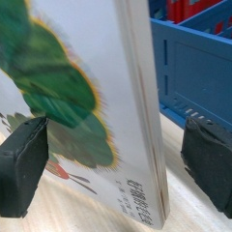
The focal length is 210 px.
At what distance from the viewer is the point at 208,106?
0.177 meters

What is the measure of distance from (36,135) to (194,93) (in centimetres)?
14.4

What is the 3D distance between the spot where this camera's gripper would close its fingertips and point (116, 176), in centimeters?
2.7

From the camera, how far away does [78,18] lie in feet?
0.198

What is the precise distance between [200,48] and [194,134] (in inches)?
3.42

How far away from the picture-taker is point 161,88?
0.219 m

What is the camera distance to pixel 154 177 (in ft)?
0.328

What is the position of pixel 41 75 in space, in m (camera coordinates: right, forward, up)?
(-0.033, 0.090, 0.018)

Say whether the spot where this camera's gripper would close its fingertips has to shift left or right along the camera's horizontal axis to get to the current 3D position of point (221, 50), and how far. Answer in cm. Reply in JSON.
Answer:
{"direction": "right", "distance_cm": 6.8}

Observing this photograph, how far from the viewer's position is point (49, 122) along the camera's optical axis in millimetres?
117

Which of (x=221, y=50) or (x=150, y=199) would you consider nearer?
(x=150, y=199)

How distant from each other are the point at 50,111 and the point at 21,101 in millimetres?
28

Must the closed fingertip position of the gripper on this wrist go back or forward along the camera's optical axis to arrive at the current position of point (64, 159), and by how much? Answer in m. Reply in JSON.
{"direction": "forward", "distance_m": 0.034}

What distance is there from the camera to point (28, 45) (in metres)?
0.080

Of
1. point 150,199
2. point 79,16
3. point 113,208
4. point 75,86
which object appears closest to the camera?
point 79,16

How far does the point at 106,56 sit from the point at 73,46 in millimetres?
13

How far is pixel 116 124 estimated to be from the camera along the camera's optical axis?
0.086m

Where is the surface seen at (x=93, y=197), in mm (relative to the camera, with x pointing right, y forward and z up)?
(-19, 170, -67)

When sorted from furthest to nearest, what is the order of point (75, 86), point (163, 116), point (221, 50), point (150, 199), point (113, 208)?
point (163, 116) → point (113, 208) → point (221, 50) → point (150, 199) → point (75, 86)

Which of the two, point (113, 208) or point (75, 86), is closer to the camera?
point (75, 86)

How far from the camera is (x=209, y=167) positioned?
84 millimetres

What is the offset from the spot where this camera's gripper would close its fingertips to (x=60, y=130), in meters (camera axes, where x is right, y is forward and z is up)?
(-0.030, 0.005, 0.000)

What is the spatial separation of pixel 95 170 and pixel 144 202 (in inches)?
1.34

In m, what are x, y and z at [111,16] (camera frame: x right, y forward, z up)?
(-0.001, 0.055, 0.026)

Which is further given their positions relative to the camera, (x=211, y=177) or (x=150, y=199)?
(x=150, y=199)

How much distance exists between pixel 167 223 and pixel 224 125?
8.7 cm

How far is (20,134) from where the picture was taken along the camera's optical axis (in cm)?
7.6
